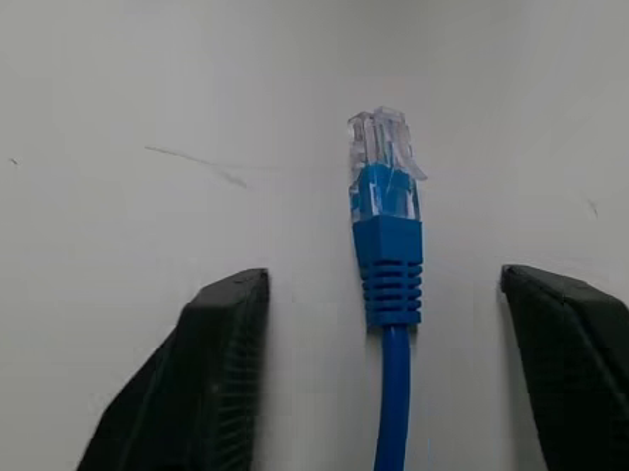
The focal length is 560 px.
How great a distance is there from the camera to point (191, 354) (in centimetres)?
7.2

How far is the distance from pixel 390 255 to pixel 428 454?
0.115 feet

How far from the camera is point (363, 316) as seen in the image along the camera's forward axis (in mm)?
104

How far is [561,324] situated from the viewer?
0.249 feet

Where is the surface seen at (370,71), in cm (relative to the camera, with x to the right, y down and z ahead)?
(1.2, -3.7, 12.4)

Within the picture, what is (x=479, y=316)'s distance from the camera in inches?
4.08

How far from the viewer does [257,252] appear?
109 mm

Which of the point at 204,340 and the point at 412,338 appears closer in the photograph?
the point at 204,340

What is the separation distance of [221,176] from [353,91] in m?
0.034

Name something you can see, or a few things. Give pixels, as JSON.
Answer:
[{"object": "blue cable", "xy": [386, 318]}]

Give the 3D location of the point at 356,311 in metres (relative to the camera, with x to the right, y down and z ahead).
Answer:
(0.008, 0.014, 0.104)

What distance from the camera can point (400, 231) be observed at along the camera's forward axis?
10.0 cm

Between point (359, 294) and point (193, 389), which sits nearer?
point (193, 389)

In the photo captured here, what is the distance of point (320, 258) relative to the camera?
10.8 cm

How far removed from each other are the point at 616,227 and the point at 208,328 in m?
0.084

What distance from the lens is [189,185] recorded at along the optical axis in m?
0.114

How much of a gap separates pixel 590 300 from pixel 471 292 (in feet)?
0.100

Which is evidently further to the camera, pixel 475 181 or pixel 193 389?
pixel 475 181
